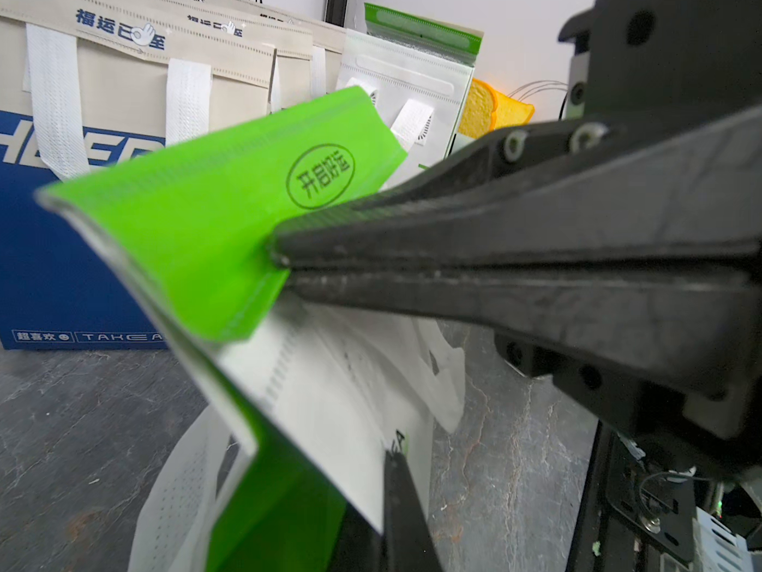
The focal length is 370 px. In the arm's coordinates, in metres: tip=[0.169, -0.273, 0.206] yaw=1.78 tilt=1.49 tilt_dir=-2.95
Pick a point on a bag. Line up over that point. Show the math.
Bag: pixel (117, 90)
Where the gripper would land: (381, 468)
Offset right in the image: about -0.188 m
Offset up in the image: about 0.217 m
Image right, in the arm's axes = (cos(yaw), sin(yaw)) = (cos(1.78), sin(1.78)) = (-0.208, 0.978)
Image up, in the arm's axes = (-sin(yaw), cos(yaw)) = (-0.978, -0.208)
Move = offset right * image right + offset up * image up = -0.188 * (-0.208, 0.978) + 0.217 * (-0.978, -0.208) = (-0.173, -0.229) m
New position = tip + move = (0.169, -0.273) + (-0.173, -0.229) = (-0.004, -0.502) m
Distance to move = sqrt((-0.173)^2 + (-0.229)^2) = 0.287 m
Lined up before the move (within 0.02 m)? 0.287 >= 0.02, so no
